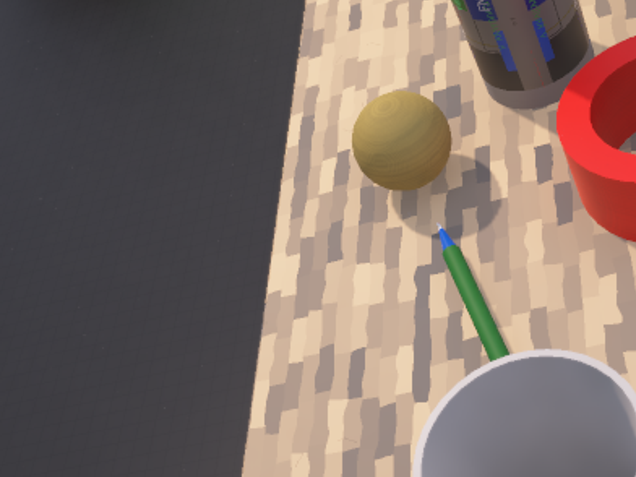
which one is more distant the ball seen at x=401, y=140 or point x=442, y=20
point x=442, y=20
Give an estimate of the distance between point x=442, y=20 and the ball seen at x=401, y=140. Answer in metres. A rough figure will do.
0.17 meters
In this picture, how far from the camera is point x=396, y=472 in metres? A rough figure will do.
0.54 meters
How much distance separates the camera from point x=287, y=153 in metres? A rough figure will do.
0.73 meters
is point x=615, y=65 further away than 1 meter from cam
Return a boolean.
false
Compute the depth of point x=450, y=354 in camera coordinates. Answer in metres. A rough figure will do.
0.58 meters
